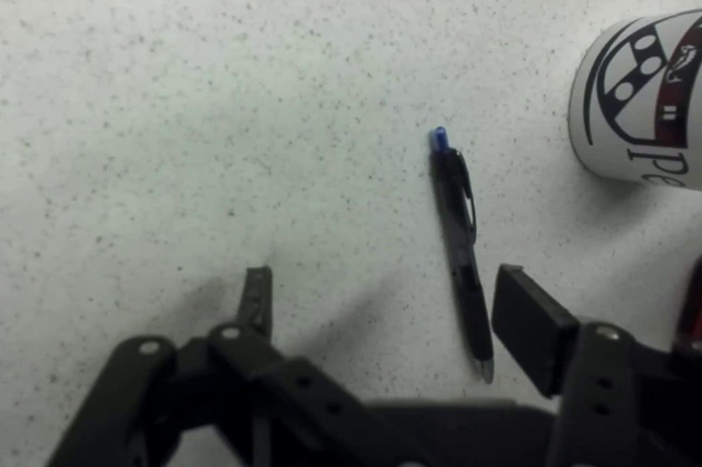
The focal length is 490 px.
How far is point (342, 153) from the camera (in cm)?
19.8
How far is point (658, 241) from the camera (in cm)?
29.6
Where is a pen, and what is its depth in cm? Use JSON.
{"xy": [459, 255], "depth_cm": 23.1}
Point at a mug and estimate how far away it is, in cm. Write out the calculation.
Position in the image: (632, 110)
Endpoints: (639, 18), (639, 182)
Size in the image = 182 - 18 = 164 px
Physical size ~ 7.6 cm
Depth = focal length * physical size / size in the image = 490 * 7.6 / 164 = 22.7 cm
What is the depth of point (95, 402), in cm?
9.4
